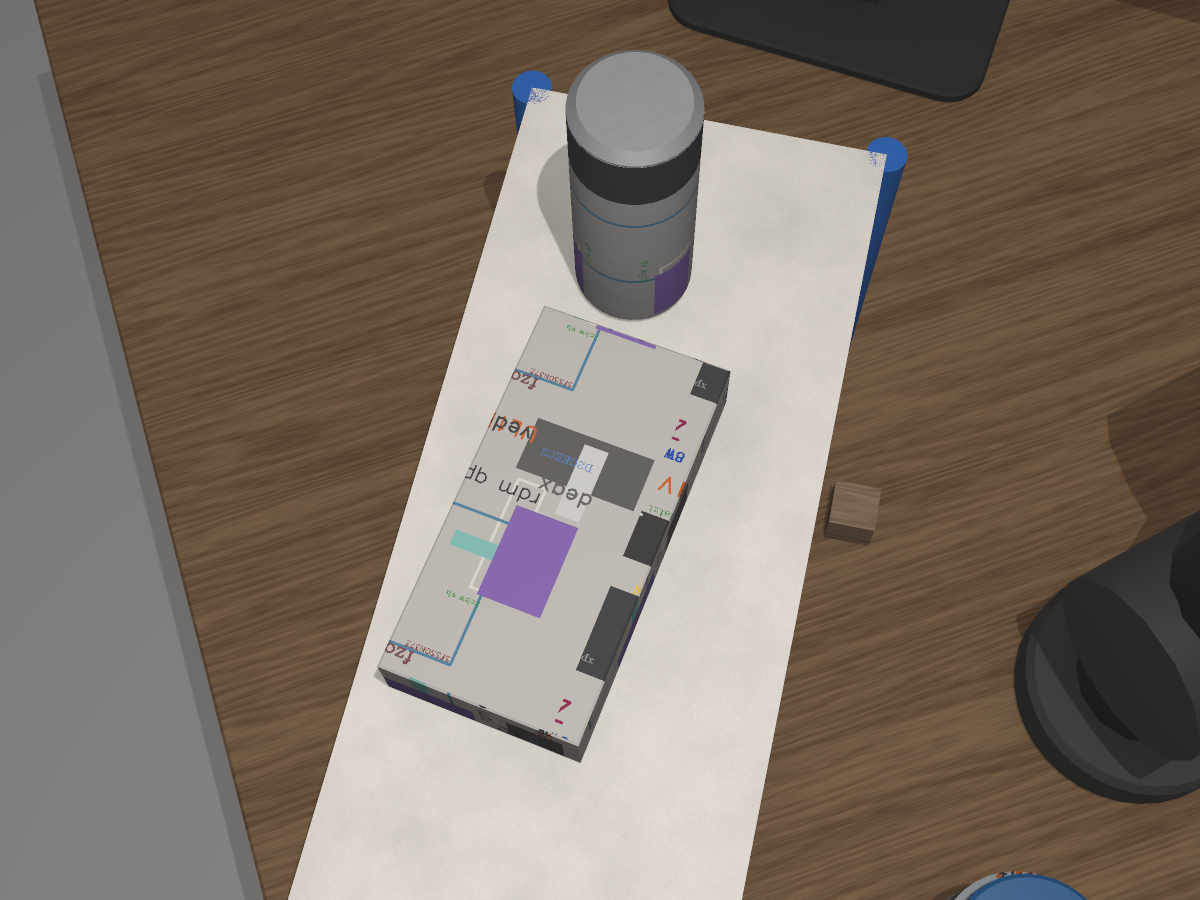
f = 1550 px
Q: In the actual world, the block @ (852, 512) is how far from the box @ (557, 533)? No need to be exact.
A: Approx. 31 cm.
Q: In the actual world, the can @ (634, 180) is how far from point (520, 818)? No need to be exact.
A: Approx. 26 cm.
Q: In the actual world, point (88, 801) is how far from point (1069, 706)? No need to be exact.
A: Approx. 124 cm.
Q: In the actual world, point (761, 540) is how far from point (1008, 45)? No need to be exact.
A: Approx. 53 cm.
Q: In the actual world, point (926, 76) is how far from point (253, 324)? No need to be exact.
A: Approx. 47 cm.
